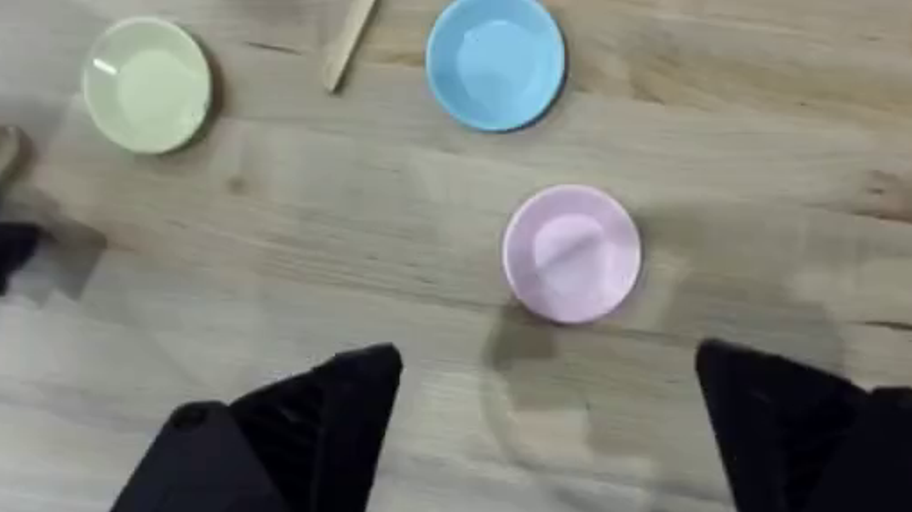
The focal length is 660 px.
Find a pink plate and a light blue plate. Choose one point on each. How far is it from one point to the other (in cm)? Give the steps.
Pink plate: at (574, 247), depth: about 37.5 cm
Light blue plate: at (497, 63), depth: about 37.3 cm
Gap in the image plane: about 11.4 cm
Depth gap = 37.5 - 37.3 = 0.2 cm
Straight-line distance = sqrt(gap in the image plane^2 + depth gap^2) = sqrt(11.4^2 + 0.2^2) = 11.4 cm
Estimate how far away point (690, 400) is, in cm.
38.6
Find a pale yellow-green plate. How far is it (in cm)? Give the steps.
Position in the image: (147, 77)
Opposite edges: (83, 85), (212, 85)
Apparent size = 212 - 83 = 129 px
True size: about 8.0 cm
Depth = focal length * true size / apparent size = 660 * 8.0 / 129 = 40.9 cm
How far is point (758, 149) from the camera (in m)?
0.370
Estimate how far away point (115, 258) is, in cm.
40.8
